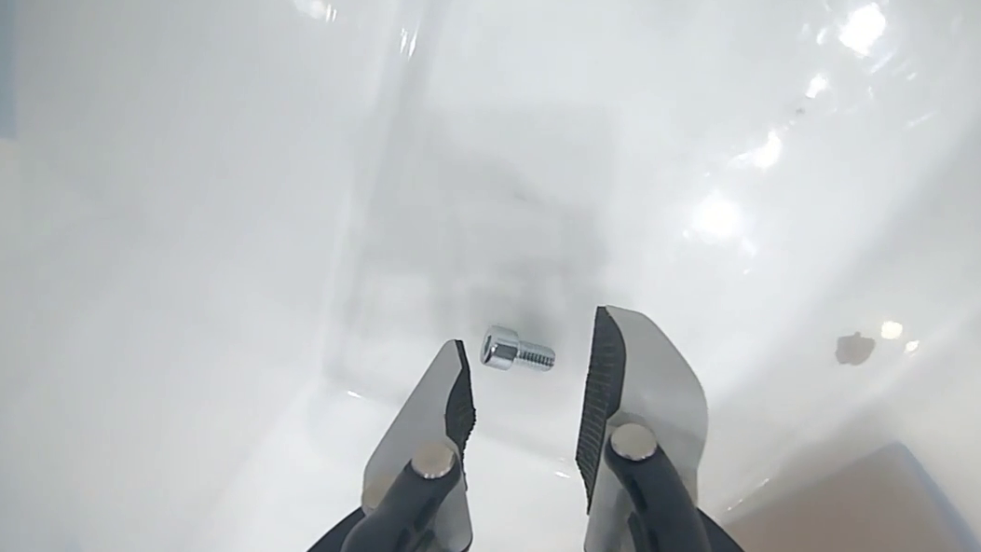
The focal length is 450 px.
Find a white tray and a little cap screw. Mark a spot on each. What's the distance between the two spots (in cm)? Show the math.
White tray: at (194, 113), depth ≈ 10.8 cm
Little cap screw: at (517, 351), depth ≈ 14.6 cm
Offset across the image ≈ 10.2 cm
Depth offset = 14.6 - 10.8 = 3.8 cm
Distance = sqrt(offset across the image^2 + depth offset^2) = sqrt(10.2^2 + 3.8^2) = 10.9 cm
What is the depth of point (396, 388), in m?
0.160
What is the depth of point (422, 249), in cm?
12.9
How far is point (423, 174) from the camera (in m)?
0.117
